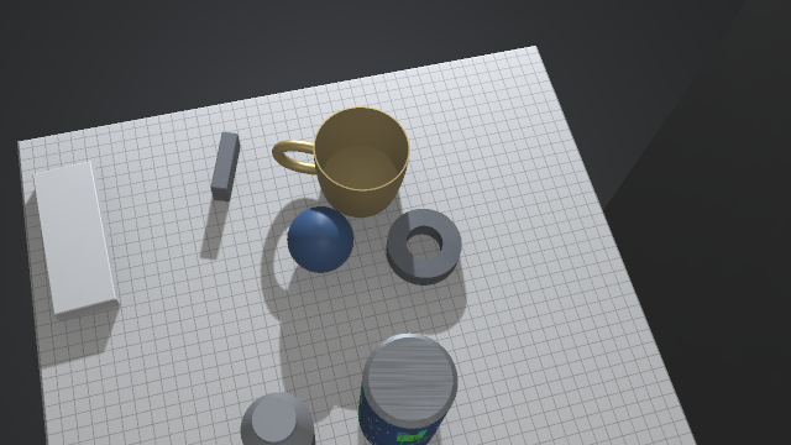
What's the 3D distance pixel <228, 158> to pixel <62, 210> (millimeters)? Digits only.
147
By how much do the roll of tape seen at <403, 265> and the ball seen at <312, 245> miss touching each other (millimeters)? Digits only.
30
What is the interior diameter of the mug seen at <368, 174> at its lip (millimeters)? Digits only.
79
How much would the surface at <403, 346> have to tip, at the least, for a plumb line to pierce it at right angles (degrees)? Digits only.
0
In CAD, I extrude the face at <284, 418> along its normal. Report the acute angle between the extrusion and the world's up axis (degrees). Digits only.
0
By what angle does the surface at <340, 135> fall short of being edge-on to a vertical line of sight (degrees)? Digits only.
6
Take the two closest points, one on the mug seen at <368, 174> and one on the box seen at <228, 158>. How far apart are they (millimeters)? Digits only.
37
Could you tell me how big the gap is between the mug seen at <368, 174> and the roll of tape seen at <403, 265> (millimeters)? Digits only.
16
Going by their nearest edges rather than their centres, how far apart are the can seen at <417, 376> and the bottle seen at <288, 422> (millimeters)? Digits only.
37
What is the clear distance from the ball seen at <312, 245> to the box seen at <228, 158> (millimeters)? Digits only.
67
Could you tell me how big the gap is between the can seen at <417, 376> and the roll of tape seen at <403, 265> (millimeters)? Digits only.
81
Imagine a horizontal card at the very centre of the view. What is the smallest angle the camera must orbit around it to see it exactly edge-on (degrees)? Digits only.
65
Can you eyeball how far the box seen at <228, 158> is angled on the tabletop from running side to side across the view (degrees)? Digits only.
85
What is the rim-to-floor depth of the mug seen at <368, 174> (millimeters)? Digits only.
58
